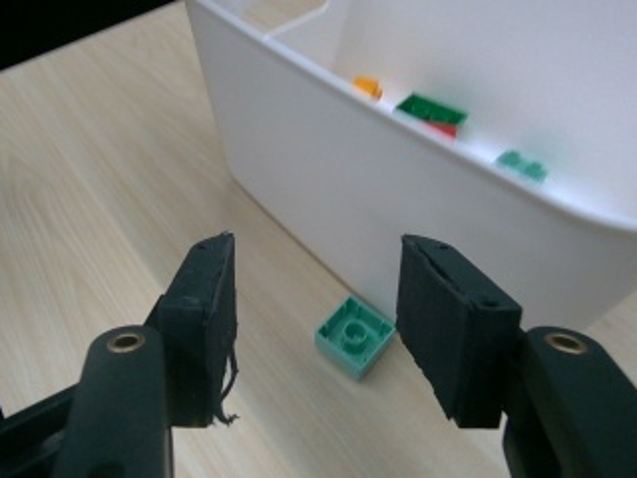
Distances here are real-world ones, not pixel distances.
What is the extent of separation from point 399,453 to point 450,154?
0.156m

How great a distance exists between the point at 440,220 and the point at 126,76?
39.0cm

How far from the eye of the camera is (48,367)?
24.2 centimetres

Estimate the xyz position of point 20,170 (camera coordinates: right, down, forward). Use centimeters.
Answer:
(-25.1, -5.8, 34.2)

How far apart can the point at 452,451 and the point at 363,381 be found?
2.12 inches

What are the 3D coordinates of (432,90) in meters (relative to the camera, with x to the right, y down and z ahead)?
(0.089, -0.117, 0.349)

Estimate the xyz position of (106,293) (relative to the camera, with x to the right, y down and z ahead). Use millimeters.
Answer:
(-139, 36, 272)

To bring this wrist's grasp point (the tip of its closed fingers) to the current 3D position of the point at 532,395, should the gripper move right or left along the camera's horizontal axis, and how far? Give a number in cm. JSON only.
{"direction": "right", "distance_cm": 3.1}

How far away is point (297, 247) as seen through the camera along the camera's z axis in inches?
11.60

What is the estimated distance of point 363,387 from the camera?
238 mm

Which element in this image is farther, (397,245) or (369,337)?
(369,337)

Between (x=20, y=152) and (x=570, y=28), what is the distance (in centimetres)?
41.9

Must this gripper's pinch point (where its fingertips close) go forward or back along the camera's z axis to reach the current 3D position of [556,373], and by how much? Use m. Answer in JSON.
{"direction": "back", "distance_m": 0.052}

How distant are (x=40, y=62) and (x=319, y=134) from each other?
16.61 inches

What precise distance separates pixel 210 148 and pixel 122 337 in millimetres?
311

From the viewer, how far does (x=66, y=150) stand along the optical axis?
357 mm

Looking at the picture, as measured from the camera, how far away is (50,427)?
0.199 ft

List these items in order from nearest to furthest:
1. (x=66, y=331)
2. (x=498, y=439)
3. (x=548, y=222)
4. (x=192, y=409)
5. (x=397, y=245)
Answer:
(x=192, y=409), (x=548, y=222), (x=397, y=245), (x=498, y=439), (x=66, y=331)

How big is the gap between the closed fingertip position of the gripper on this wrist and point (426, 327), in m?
0.038

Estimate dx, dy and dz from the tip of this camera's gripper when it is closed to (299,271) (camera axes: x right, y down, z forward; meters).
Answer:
(-0.011, 0.015, 0.170)

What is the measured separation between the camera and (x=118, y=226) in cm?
30.6

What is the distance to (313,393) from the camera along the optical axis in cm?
23.6

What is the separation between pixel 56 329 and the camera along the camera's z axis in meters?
0.256

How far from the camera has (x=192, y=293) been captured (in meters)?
0.072

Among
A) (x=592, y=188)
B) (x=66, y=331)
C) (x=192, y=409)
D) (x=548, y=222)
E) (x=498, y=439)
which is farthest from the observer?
(x=592, y=188)

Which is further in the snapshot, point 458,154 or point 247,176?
point 247,176

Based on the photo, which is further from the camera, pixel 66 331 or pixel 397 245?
pixel 66 331
